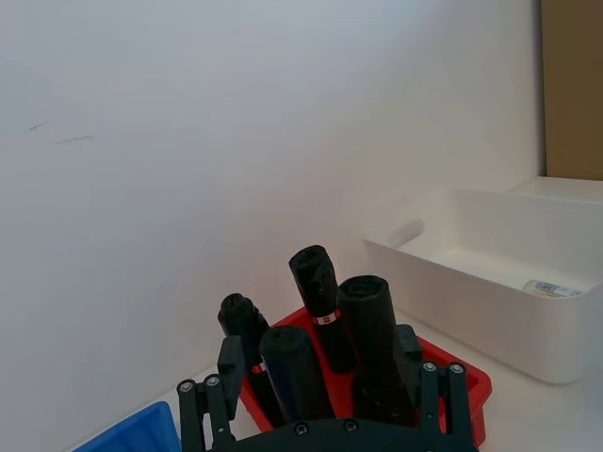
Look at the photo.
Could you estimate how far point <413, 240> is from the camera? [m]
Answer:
The camera is 0.600 m from point <413, 240>.
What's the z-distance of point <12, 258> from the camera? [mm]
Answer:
Its depth is about 400 mm.
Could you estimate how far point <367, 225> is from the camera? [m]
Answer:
About 0.632 m from the camera.
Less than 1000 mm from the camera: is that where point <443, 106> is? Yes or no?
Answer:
Yes
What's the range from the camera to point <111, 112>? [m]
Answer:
Point <111, 112> sits about 0.424 m away.
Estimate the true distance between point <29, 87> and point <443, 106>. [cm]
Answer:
About 60.9 cm.
